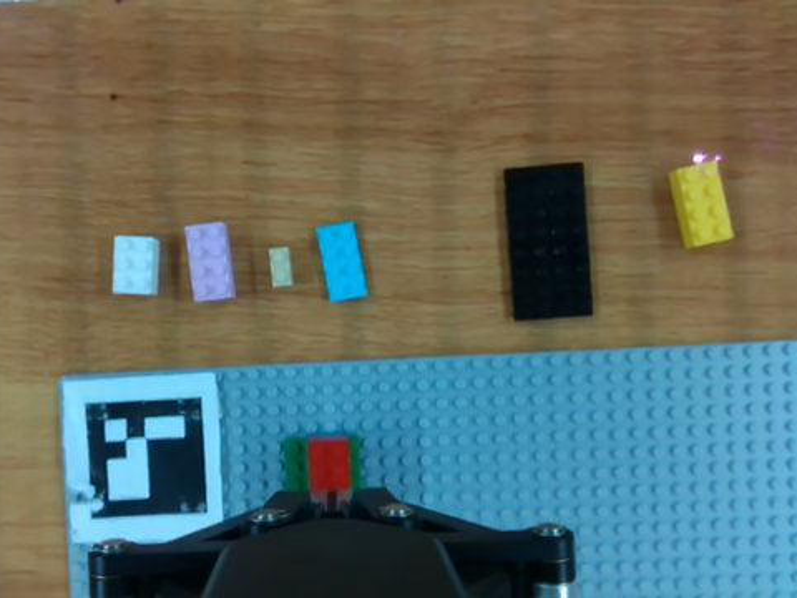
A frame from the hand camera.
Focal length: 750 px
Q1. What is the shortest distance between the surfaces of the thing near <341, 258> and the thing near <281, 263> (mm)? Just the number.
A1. 12

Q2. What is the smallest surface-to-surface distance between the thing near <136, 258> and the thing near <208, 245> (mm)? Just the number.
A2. 13

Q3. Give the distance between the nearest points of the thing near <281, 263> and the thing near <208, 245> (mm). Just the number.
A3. 16

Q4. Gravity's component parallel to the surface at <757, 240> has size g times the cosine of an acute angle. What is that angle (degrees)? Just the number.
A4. 90

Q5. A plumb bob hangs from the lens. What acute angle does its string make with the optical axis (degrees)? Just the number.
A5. 2

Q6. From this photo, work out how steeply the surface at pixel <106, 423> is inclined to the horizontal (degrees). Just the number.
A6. 1

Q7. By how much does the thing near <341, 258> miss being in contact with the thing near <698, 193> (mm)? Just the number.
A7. 130

